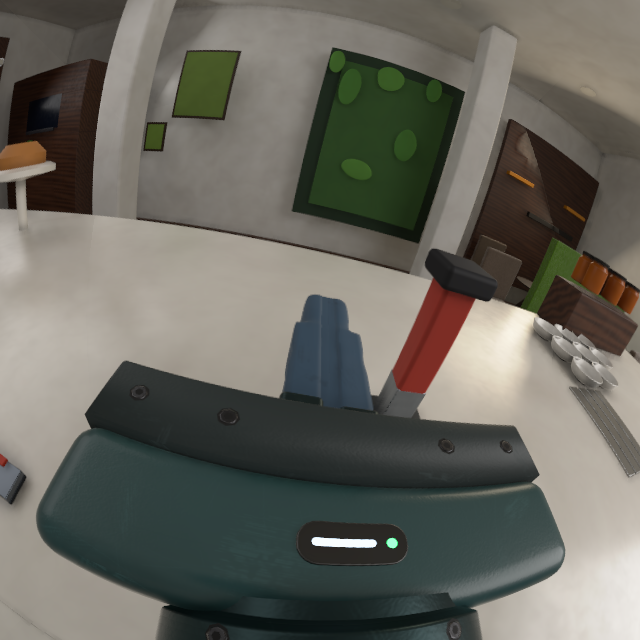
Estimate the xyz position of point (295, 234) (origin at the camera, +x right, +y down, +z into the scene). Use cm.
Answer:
(-31.6, -110.3, 372.0)

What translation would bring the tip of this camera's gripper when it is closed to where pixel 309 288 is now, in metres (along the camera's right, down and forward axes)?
(-0.026, -0.071, 0.546)

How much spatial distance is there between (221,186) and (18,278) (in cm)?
340.5

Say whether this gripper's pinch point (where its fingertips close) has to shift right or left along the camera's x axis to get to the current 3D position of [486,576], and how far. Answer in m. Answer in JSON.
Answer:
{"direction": "right", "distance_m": 0.029}

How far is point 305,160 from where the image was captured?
9.814 ft

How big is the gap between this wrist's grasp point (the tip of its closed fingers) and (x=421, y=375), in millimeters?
181

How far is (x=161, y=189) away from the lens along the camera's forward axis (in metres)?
3.354

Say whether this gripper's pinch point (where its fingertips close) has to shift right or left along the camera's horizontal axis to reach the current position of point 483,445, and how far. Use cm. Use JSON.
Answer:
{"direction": "right", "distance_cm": 4.1}

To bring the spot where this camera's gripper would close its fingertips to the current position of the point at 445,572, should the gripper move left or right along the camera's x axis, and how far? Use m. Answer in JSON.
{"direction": "right", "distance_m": 0.020}

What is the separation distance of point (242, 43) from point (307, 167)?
192.4 centimetres

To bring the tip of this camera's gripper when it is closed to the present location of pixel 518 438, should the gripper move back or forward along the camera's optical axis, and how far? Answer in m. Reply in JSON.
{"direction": "back", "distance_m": 0.085}

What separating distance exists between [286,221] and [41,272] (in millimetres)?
3366

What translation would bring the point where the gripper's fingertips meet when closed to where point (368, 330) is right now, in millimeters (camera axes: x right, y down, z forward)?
(96, 24, 442)

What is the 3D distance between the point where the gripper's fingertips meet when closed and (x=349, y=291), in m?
0.594

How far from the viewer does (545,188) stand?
301.3 cm

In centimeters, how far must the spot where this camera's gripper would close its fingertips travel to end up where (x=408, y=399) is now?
20.2

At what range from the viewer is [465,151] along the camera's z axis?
217.0 cm

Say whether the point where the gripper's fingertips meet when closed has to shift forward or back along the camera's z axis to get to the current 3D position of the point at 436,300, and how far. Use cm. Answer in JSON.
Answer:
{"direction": "forward", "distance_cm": 10.1}

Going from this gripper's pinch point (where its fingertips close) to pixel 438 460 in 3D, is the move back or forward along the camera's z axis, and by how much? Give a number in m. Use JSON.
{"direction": "back", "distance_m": 0.094}

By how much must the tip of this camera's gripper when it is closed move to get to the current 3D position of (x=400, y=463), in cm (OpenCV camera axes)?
(1.5, 3.4, -9.7)
